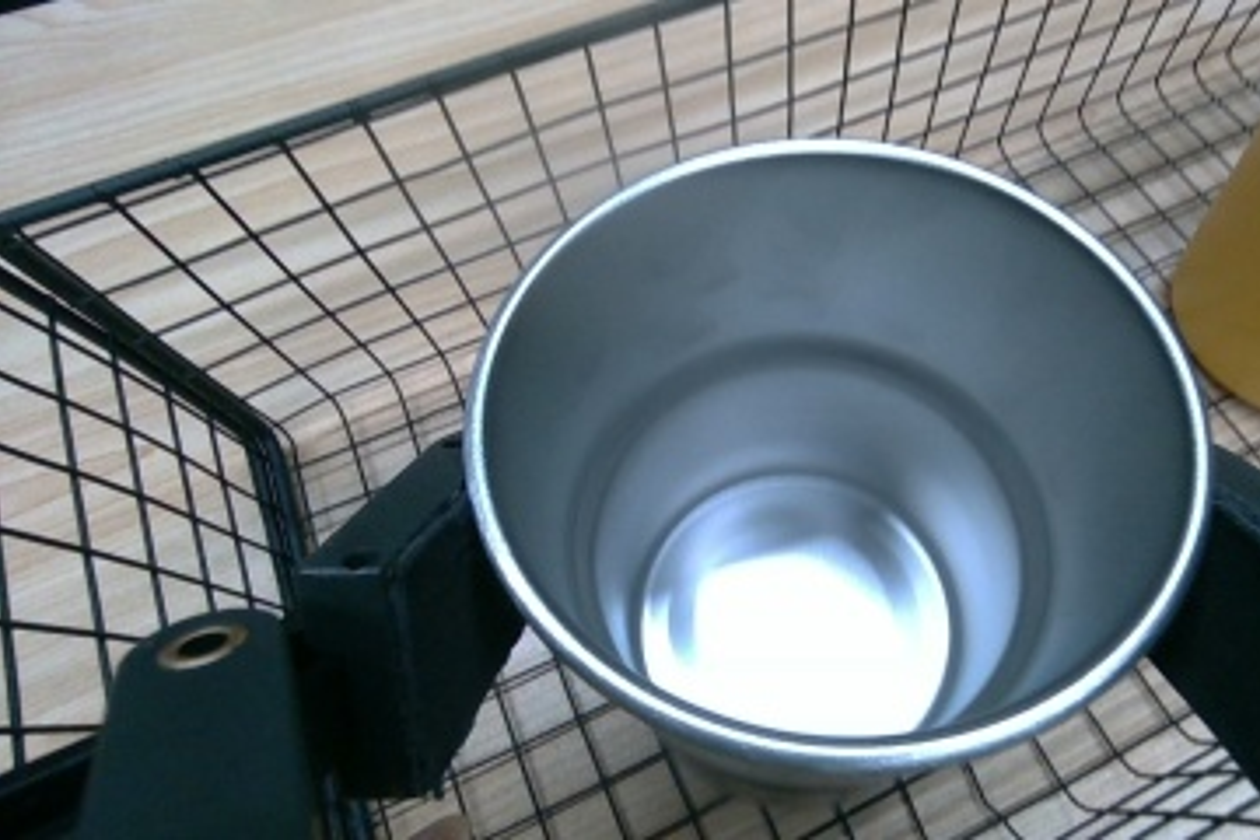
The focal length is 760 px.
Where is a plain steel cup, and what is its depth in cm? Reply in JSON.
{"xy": [838, 428], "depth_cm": 12.7}
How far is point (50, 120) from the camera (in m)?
0.225
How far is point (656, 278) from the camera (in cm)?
9.5
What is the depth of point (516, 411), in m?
0.081
